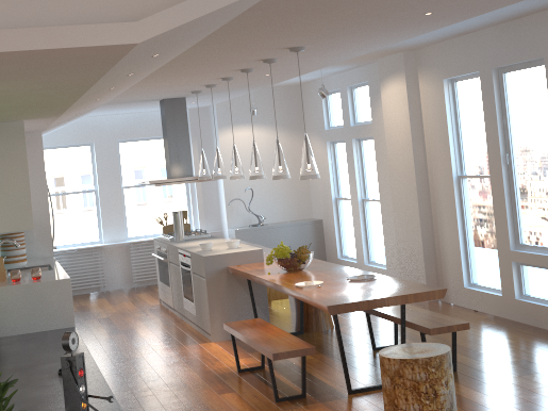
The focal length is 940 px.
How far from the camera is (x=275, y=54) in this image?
7.37m

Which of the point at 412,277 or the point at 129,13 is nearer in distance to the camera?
the point at 129,13

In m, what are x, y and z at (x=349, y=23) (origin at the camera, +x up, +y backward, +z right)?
(1.15, -5.93, 0.48)

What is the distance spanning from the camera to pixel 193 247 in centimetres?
1013

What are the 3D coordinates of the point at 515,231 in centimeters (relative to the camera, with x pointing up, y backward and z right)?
(-23, -874, 221)

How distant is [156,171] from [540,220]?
6.99 m

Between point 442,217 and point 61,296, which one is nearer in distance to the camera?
point 61,296

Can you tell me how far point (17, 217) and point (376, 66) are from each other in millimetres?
4797

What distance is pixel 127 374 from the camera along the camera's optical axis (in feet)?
26.7

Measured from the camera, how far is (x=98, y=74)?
494 cm

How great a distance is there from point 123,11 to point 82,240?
1006 cm

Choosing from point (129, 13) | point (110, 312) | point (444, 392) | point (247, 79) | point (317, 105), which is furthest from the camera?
point (317, 105)

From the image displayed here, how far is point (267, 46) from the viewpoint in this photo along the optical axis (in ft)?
22.1

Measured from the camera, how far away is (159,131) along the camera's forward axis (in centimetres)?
1387

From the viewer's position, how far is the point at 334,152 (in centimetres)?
1312

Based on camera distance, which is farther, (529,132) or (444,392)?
(529,132)

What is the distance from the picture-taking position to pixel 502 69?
860 centimetres

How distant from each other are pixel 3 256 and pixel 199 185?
172 inches

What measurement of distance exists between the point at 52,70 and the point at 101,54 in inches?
21.8

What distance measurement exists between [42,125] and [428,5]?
5.21 m

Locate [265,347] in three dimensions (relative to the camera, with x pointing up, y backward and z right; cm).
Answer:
(-101, -680, -6)

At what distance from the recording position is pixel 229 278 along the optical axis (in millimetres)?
9213

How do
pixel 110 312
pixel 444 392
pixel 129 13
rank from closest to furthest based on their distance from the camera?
pixel 129 13
pixel 444 392
pixel 110 312
